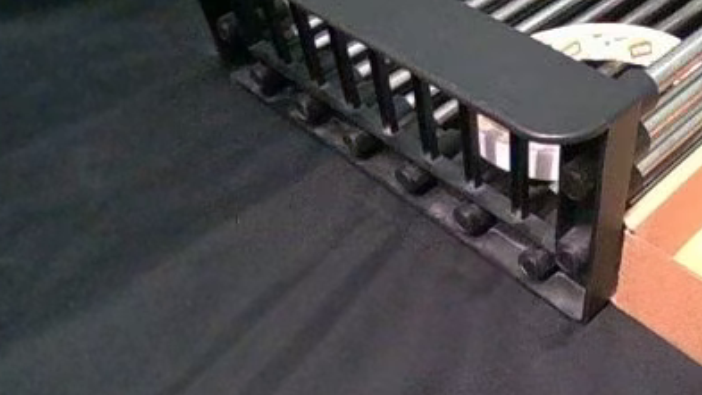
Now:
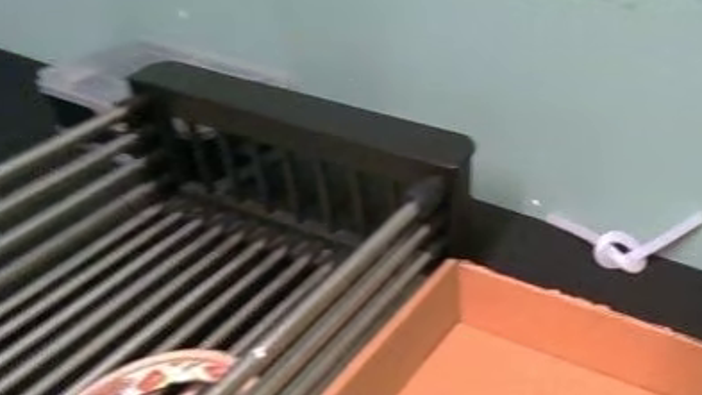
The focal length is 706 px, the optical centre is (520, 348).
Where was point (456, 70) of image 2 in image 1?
out of view
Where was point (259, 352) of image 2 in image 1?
out of view
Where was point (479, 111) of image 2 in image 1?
out of view
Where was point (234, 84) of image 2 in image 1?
out of view
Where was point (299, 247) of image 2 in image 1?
out of view
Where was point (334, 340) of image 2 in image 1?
out of view
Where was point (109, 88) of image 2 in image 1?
out of view
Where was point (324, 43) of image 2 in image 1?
out of view
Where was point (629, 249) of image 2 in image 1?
out of view
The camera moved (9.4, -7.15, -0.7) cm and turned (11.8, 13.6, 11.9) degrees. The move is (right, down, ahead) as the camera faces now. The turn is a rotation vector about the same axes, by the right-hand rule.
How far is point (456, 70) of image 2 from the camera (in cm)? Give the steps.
Same point in image 1: out of view, so can't triangulate
Depth ≈ 41.8 cm
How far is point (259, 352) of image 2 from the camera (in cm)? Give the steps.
Same point in image 1: out of view, so can't triangulate
Depth ≈ 25.0 cm
